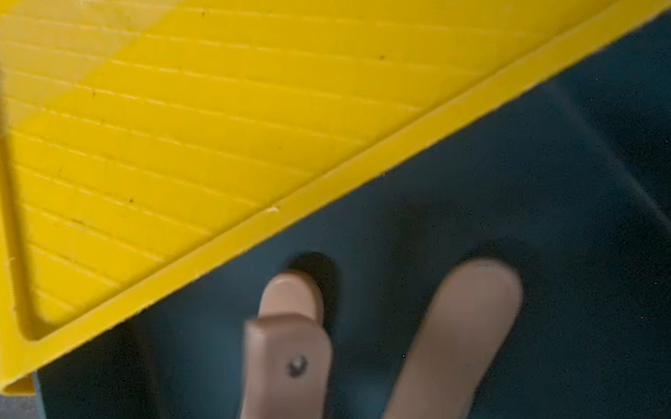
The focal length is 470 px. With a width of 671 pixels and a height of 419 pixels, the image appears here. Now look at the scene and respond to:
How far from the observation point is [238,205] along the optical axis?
11.3 cm

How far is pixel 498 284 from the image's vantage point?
15.2cm

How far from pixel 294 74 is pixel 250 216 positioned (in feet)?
0.12

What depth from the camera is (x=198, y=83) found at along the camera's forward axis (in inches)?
4.99

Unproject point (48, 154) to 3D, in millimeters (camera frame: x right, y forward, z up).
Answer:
(-88, 131, 16)

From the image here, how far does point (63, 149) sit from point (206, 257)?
0.06 m

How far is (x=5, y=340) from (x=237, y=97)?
3.43 inches

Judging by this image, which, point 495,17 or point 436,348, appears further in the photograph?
point 436,348

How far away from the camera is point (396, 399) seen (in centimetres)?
14.7

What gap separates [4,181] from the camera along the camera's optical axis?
0.13 m

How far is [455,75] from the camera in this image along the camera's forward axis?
112 millimetres

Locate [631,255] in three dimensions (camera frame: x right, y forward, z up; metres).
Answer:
(0.084, 0.156, -0.013)

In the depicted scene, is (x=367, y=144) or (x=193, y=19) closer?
(x=367, y=144)

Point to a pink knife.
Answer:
(284, 385)

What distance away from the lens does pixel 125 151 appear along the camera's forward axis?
12.5 centimetres

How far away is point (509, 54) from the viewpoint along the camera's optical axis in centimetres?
11.1

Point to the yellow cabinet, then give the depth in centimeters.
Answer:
[254, 58], 12.5 centimeters
